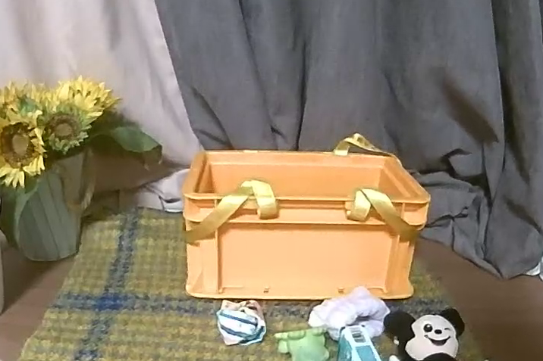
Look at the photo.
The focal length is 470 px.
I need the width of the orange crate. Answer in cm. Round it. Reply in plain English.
The orange crate has a width of 28 cm.

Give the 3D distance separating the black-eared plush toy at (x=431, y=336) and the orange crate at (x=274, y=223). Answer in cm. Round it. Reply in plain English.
The black-eared plush toy at (x=431, y=336) and the orange crate at (x=274, y=223) sit about 22 cm from each other.

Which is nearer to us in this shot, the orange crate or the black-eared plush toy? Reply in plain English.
Between the orange crate and the black-eared plush toy, the one more in the foreground is the black-eared plush toy.

